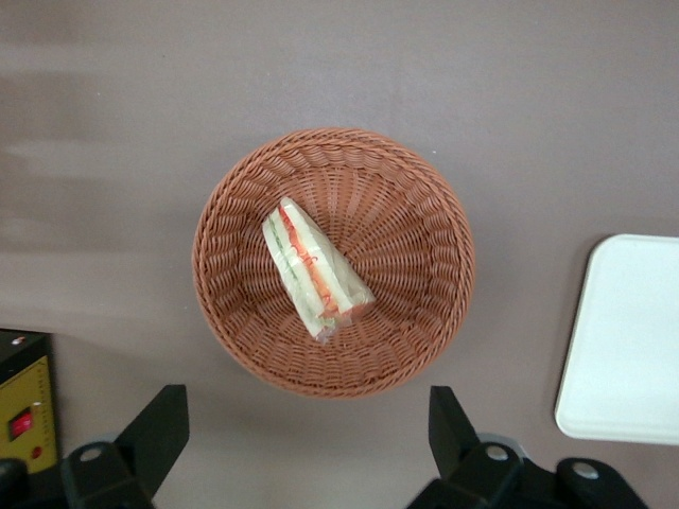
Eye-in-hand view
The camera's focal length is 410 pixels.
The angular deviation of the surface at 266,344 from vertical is 33°.
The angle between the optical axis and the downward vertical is 14°.
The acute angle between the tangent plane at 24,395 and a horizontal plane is 89°.
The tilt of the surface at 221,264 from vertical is 30°.
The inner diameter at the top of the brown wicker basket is 10.8 inches.
